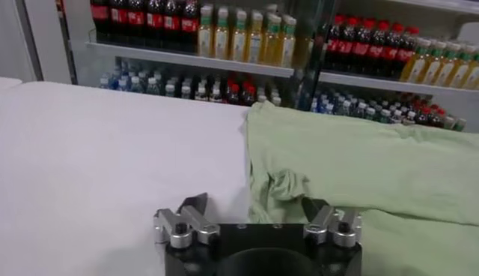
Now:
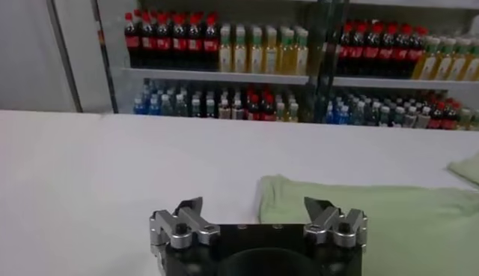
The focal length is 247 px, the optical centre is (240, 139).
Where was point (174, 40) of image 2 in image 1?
[148, 15]
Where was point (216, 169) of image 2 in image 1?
[156, 157]
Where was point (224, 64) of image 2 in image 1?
[203, 47]
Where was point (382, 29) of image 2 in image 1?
[373, 26]
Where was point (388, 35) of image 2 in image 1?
[379, 32]
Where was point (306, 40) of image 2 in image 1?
[294, 29]
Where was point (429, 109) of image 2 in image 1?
[414, 114]
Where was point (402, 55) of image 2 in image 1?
[392, 55]
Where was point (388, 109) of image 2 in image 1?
[373, 110]
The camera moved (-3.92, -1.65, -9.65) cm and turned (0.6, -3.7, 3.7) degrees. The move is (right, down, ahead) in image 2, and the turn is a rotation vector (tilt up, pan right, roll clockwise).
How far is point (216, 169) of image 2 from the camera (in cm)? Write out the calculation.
Match in image 1: (156, 157)
Lens distortion: small
Without the rotation = (156, 157) rotated by (-0.6, 3.7, -3.7) degrees = (175, 164)
Parallax in x = 175 - 216 = -41 px
Pixels from centre = 175 - 240 = -65 px
Depth = (focal length * move right - pixels from centre * move ahead) / parallax = (247 * (-3.92) - (-65) * (-9.65)) / (-41) = (-968.24 - 627.25) / (-41) = -1595.49 / (-41) = 38.9 cm
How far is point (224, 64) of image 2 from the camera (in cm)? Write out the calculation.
Match in image 1: (203, 47)
Lens distortion: small
Without the rotation = (203, 47) rotated by (-0.6, 3.7, -3.7) degrees = (214, 53)
Parallax in y = 53 - 64 = -11 px
Pixels from centre = 53 - 139 = -86 px
Depth = (focal length * move down - pixels from centre * move ahead) / parallax = (247 * (-1.65) - (-86) * (-9.65)) / (-11) = (-407.55 - 829.9) / (-11) = -1237.45 / (-11) = 112.5 cm
